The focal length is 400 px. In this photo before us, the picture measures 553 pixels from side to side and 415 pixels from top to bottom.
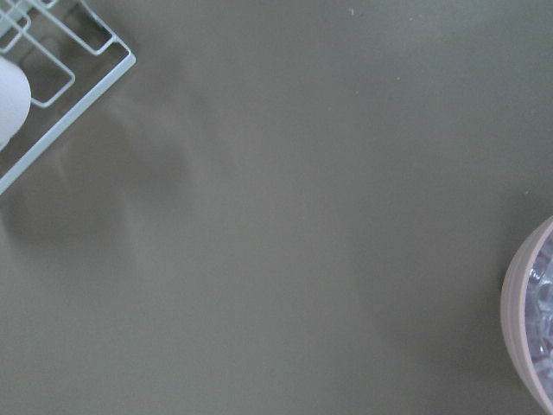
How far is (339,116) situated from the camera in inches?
15.39

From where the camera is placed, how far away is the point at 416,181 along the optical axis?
379mm

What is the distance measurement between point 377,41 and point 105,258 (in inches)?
13.31

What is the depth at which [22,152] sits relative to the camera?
15.54 inches

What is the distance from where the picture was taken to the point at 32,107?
0.400m

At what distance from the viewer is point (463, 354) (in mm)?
356

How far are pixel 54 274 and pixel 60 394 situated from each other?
108 millimetres

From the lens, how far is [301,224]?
0.377 metres

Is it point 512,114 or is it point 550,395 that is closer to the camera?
point 550,395

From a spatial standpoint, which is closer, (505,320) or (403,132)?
(505,320)

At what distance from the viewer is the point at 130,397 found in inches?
14.14

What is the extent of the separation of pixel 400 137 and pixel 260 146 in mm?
135

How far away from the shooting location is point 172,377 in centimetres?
36.1

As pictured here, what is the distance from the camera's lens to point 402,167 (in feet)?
1.252

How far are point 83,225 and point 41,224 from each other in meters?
0.042

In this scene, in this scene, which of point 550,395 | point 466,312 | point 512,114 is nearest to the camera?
point 550,395

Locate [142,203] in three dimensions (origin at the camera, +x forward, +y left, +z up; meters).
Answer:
(0.385, 0.129, 0.006)

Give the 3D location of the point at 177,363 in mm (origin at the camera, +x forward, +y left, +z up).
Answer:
(362, 90, -139)

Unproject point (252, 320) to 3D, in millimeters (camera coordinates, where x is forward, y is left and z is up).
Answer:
(366, 22, -100)

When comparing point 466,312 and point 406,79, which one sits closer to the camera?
point 466,312

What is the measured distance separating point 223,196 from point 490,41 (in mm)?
305

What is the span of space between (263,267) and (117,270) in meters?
0.137

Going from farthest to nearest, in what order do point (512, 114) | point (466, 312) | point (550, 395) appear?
point (512, 114) → point (466, 312) → point (550, 395)
